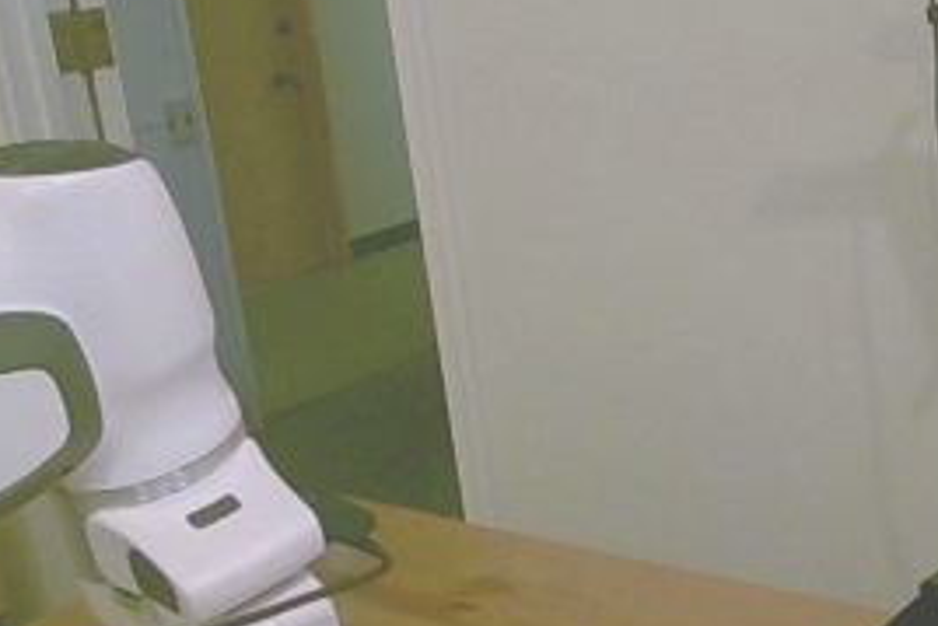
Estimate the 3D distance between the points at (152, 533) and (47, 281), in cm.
11.0
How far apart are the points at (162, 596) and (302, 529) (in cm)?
6.1
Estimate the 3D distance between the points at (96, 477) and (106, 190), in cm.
11.6
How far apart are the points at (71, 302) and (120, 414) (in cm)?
5.0
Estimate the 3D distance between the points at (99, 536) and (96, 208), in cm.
13.6
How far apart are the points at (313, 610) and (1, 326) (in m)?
0.165
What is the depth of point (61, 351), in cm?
50.7
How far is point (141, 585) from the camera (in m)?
0.563
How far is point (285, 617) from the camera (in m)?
0.553
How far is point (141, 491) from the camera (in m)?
0.559
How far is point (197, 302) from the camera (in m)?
0.562
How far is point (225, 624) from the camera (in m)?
0.545
